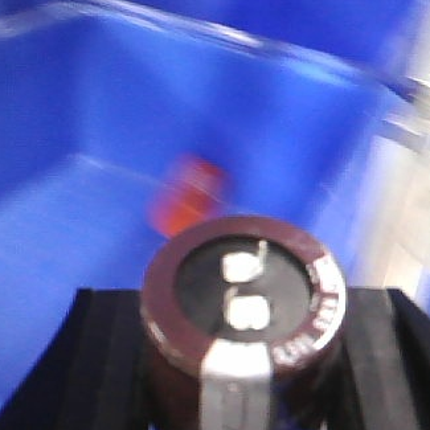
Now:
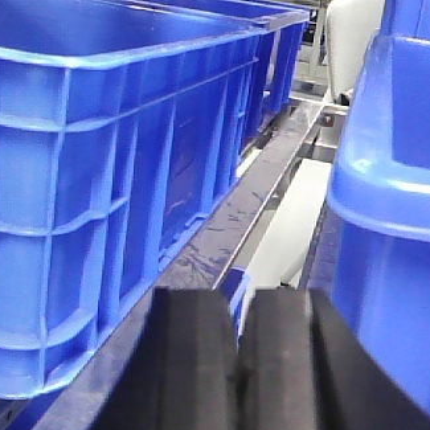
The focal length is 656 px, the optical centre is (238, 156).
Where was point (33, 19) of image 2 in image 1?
[144, 74]
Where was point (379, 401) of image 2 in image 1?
on the gripper
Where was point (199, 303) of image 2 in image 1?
on the gripper
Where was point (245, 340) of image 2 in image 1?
on the gripper
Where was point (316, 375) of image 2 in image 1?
on the gripper
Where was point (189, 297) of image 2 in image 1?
on the gripper
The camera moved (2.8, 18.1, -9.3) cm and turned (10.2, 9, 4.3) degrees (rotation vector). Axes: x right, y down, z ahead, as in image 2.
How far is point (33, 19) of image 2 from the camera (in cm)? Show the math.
In image 1: (144, 74)
Lens distortion: small
With the camera's turn undone = (144, 74) rotated by (-10.2, -9, -4.3) degrees = (34, 202)
Disparity in y = 202 - 19 = 183 px
Pixels from centre = 202 - 156 = 46 px
Depth = (focal length × move down - pixels from centre × move ahead) / disparity = (656 × 18.1 - 46 × (-9.3)) / 183 = (11873.6 - (-427.8)) / 183 = 12301.4 / 183 = 67.2 cm
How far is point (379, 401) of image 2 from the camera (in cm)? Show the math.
In image 1: it moves with the camera, so can't triangulate
Depth ≈ 7.9 cm
